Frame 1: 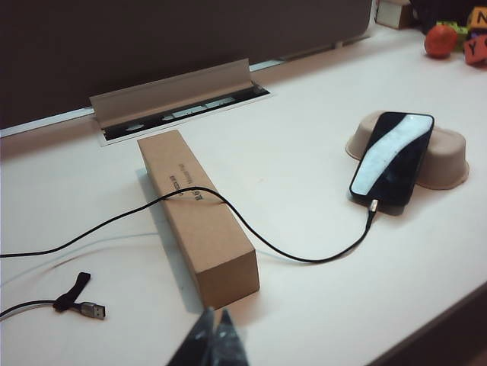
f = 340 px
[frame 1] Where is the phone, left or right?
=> right
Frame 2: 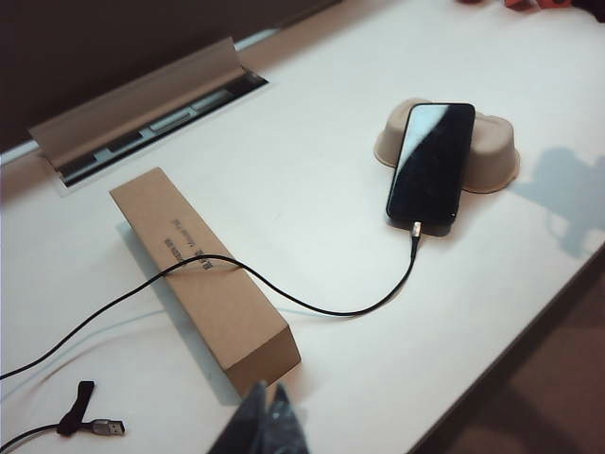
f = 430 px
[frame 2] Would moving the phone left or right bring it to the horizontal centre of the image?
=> left
